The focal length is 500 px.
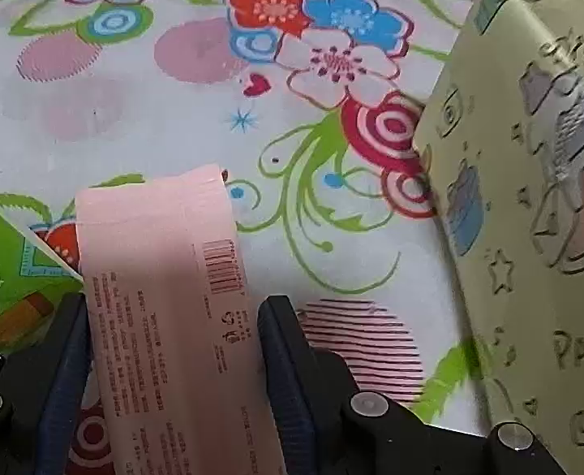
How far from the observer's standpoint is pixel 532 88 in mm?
123

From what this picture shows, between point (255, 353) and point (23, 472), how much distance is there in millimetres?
59

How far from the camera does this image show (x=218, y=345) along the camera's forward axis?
0.361 feet

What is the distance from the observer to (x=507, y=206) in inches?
5.59

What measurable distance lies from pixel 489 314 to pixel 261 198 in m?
0.103

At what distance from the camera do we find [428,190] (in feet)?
0.710

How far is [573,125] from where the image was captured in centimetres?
10.7

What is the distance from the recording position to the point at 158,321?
10.9cm

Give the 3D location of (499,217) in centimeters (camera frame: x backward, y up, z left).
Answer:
(-14.7, 0.5, -6.5)

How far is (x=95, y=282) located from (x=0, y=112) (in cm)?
17.5

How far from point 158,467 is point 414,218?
14.4 cm

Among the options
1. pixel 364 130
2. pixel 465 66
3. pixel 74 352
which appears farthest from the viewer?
pixel 364 130

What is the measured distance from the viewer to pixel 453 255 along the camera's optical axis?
196mm

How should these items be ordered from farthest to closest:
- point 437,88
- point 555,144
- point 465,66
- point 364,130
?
point 364,130 > point 437,88 > point 465,66 > point 555,144

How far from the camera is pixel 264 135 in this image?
227 mm

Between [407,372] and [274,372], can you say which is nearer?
[274,372]

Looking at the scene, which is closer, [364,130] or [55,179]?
[55,179]

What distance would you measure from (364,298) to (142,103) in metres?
0.143

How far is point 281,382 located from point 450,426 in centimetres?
9.2

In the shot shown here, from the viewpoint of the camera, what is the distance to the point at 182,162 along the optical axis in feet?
0.700

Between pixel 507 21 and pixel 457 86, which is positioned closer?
pixel 507 21

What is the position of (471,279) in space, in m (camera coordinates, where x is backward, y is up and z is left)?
(-0.170, -0.016, -0.064)

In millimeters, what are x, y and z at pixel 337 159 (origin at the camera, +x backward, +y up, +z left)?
(-222, 34, -21)
